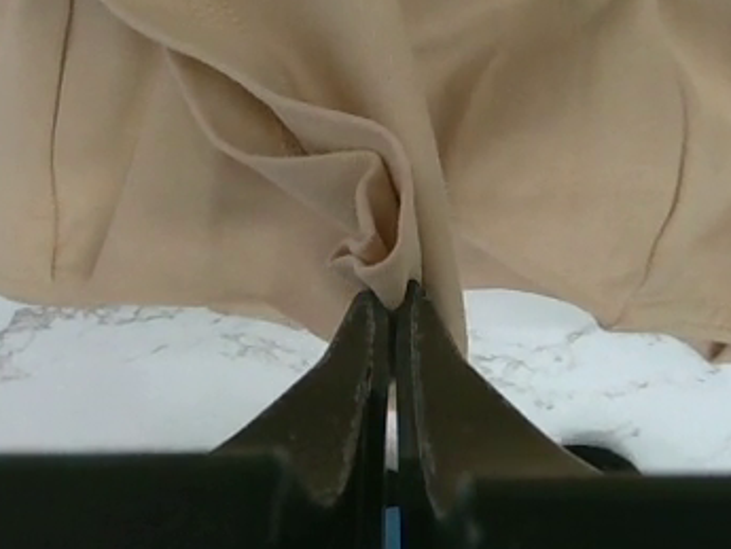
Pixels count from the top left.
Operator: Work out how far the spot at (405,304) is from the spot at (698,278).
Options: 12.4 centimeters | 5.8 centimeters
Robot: 12.4 centimeters
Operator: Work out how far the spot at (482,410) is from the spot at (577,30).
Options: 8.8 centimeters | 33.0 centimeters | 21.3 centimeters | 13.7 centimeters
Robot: 13.7 centimeters
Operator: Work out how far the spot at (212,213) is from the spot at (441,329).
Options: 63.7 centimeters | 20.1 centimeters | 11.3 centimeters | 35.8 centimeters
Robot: 11.3 centimeters
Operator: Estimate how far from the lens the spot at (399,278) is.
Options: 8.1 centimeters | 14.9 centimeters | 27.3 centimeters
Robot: 14.9 centimeters
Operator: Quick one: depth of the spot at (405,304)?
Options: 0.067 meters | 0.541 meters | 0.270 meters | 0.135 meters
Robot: 0.135 meters
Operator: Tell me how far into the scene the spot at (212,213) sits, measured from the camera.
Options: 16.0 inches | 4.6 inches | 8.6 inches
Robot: 8.6 inches
